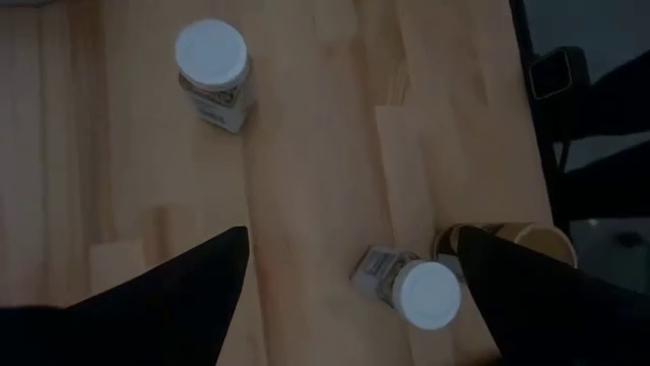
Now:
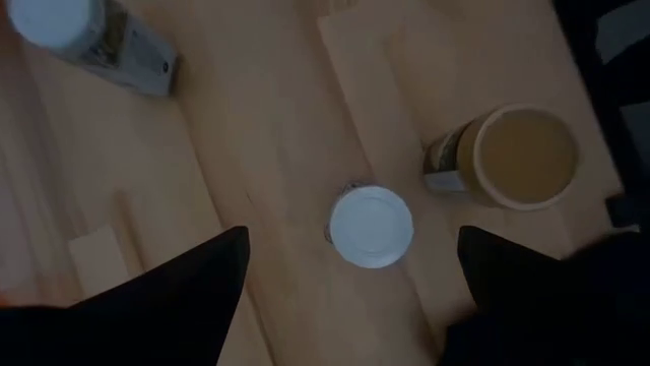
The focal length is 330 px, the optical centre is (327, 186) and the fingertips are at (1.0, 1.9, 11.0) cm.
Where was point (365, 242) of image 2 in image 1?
[425, 307]
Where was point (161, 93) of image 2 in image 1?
[234, 130]
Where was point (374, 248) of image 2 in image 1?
[430, 313]
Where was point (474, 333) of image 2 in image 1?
out of view
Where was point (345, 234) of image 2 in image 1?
[413, 299]
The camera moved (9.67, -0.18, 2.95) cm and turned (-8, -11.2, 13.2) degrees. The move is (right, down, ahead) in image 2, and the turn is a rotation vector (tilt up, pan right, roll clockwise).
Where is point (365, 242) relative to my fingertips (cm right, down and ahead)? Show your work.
In image 1: (425, 307)
Lens distortion: small
Without the rotation = (425, 307) rotated by (8, 11.2, -13.2) degrees = (517, 231)
Shift in x = 517 − 365 = 152 px
Pixels from centre = 517 − 327 = 190 px
Depth = (focal length × move right − pixels from centre × move ahead) / shift = (330 × 9.67 − 190 × 2.95) / 152 = (3191.1 − 560.5) / 152 = 2630.6 / 152 = 17.3 cm
Right of the camera = (x − centre x) × depth / focal length = (365 − 327) × 17.3 / 330 = 2.0 cm
Down from the camera = (y − centre y) × depth / focal length = (242 − 186) × 17.3 / 330 = 2.9 cm
Offset = (right, down, depth) − fingertips = (2.0, 2.9, 17.3) − (1.0, 1.9, 11.0) = (1.0, 1.0, 6.3) cm
Would closing now pinch that exact spot? no
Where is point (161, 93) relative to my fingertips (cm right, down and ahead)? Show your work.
In image 1: (234, 130)
Lens distortion: small
Without the rotation = (234, 130) rotated by (8, 11.2, -13.2) degrees = (283, 100)
Shift in x = 283 − 161 = 122 px
Pixels from centre = 283 − 327 = -44 px
Depth = (focal length × move right − pixels from centre × move ahead) / shift = (330 × 9.67 − (-44) × 2.95) / 122 = (3191.1 − (-129.8)) / 122 = 3320.9 / 122 = 27.2 cm
Right of the camera ≈ -13.8 cm
Down from the camera ≈ -7.8 cm
Offset = (right, down, depth) − fingertips = (-13.8, -7.8, 27.2) − (1.0, 1.9, 11.0) = (-14.8, -9.7, 16.2) cm
Would closing now pinch that exact spot? no
